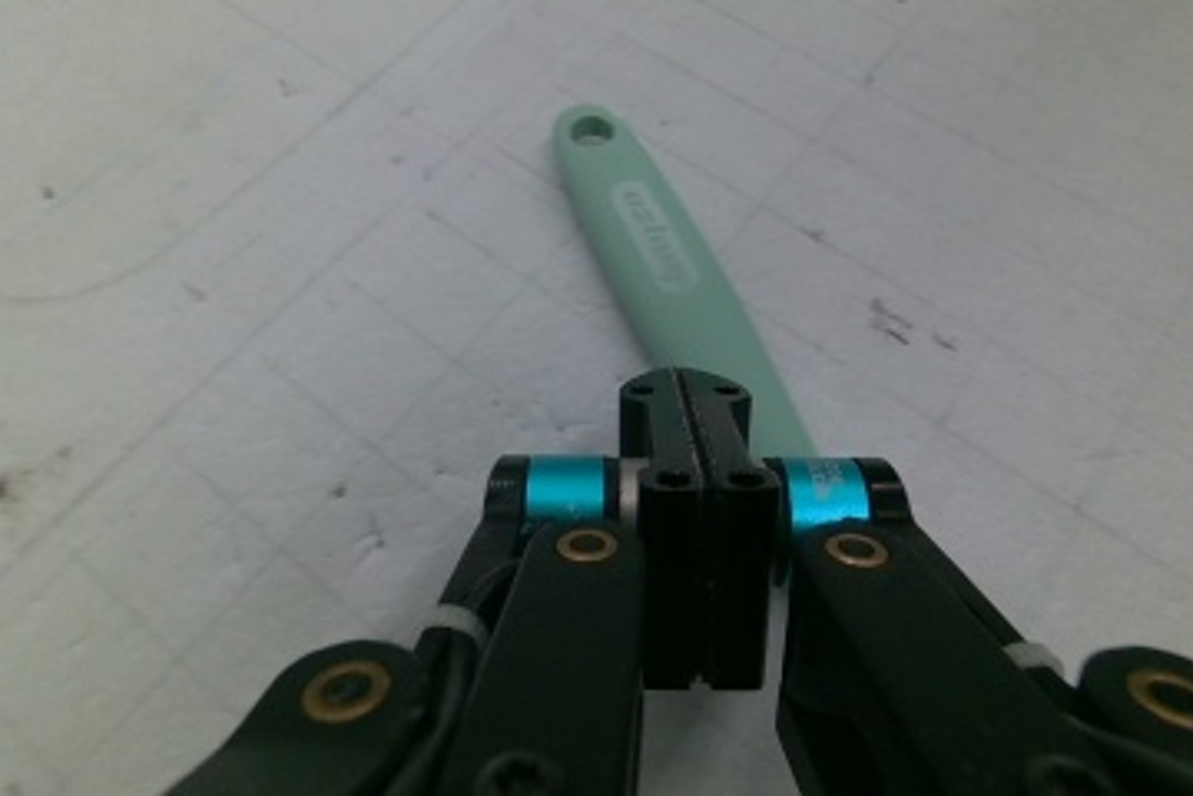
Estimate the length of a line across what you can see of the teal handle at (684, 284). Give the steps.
Physical size ≈ 1.8 cm
Opposite edges: (627, 317), (716, 267)
Apparent size = √((716 - 627)² + (317 - 267)²) = 102 px
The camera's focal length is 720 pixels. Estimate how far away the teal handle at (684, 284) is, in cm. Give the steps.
Distance from the camera = focal length · physical size / apparent size = 720 · 1.8 / 102 = 12.7 cm
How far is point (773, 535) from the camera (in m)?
0.076
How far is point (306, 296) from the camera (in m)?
0.126
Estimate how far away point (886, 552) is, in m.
0.068
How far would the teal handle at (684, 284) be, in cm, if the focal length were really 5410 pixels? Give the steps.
Distance from the camera = focal length · physical size / apparent size = 5410 · 1.8 / 102 = 95.5 cm
